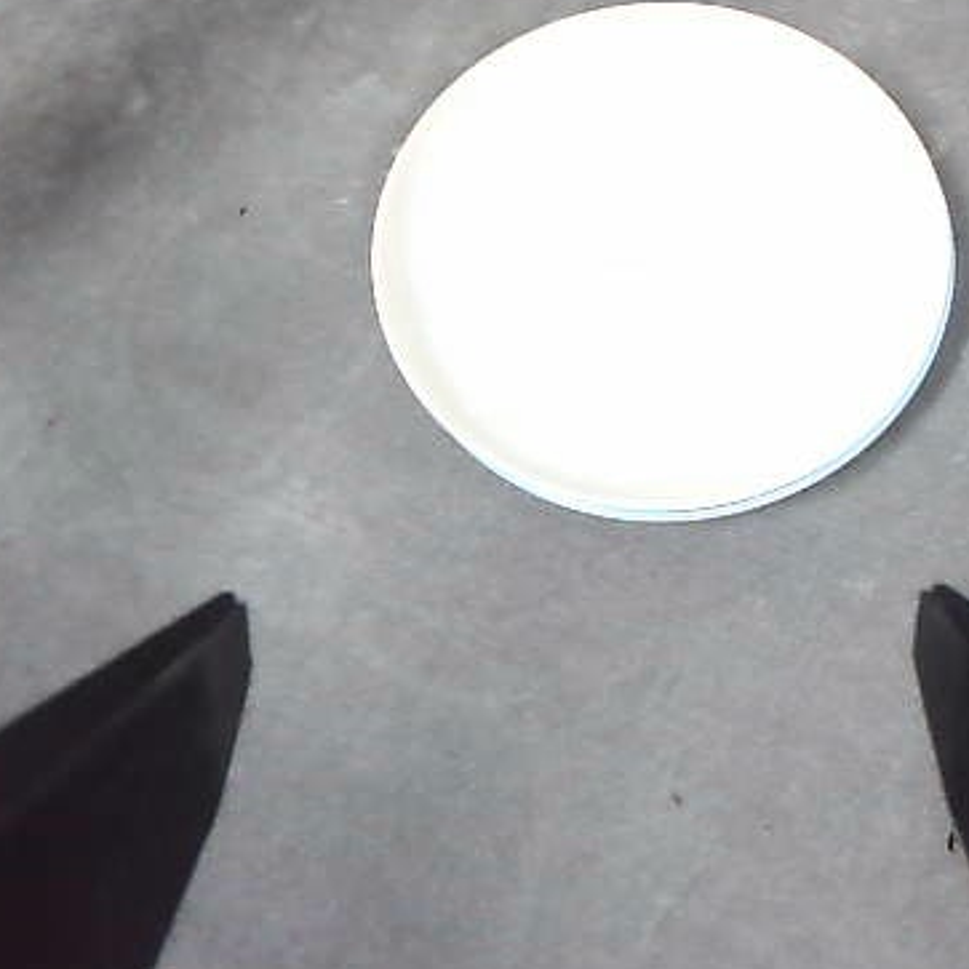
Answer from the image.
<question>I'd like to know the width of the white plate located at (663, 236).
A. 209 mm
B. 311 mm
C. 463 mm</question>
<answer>A</answer>
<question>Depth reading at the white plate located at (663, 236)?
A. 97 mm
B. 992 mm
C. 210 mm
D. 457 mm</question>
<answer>D</answer>
